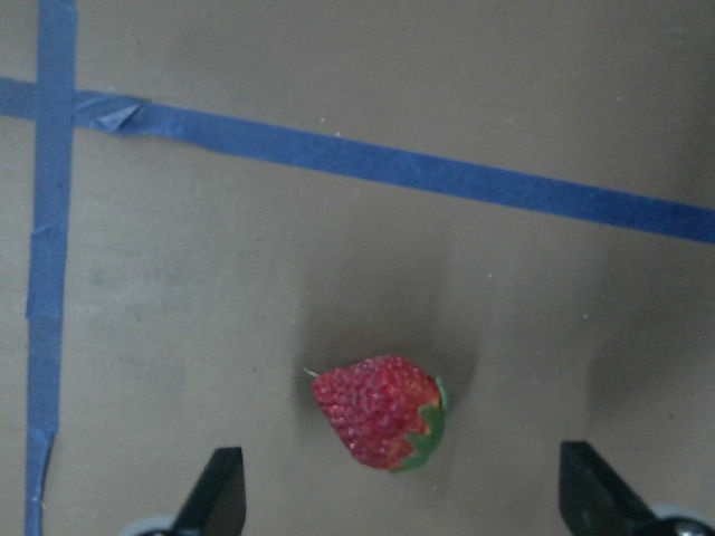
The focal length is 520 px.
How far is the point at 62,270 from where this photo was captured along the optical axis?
0.153 metres

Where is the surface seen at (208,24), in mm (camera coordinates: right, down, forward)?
(-40, -65, 137)

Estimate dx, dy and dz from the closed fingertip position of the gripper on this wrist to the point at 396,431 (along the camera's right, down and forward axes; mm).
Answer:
(-2, -14, -22)

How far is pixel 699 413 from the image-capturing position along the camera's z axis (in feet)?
0.552

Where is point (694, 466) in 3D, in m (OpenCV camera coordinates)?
(0.113, 0.066, 0.173)

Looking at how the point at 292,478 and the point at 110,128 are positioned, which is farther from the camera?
the point at 292,478

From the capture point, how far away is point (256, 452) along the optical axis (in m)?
0.170

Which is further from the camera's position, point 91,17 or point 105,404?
point 105,404

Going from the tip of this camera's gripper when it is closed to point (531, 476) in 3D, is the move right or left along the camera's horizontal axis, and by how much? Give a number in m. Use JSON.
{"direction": "right", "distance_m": 0.045}

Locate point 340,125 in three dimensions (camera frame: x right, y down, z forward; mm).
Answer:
(-5, -40, 144)

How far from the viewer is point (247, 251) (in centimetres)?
15.3

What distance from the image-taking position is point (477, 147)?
0.146m

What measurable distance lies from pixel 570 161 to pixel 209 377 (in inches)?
4.96

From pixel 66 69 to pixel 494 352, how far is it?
14.7 centimetres

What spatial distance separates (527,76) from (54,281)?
14.9 cm

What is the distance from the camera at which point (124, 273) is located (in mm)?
154

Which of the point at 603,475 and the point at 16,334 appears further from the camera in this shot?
the point at 16,334

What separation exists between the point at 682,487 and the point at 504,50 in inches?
6.10

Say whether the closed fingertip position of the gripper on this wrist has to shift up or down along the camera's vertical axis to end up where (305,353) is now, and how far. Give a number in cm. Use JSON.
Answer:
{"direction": "up", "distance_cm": 3.2}

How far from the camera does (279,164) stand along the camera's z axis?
146 mm

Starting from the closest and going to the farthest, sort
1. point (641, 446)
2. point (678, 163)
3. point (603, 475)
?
point (603, 475), point (678, 163), point (641, 446)

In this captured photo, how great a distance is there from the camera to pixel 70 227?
0.150 metres

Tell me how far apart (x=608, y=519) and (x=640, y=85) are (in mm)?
113

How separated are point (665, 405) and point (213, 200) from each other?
15.6 centimetres

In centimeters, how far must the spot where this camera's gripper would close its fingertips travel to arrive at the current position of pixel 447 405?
2.2

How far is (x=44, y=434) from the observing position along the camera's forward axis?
167 mm

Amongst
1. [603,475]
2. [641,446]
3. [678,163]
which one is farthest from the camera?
[641,446]
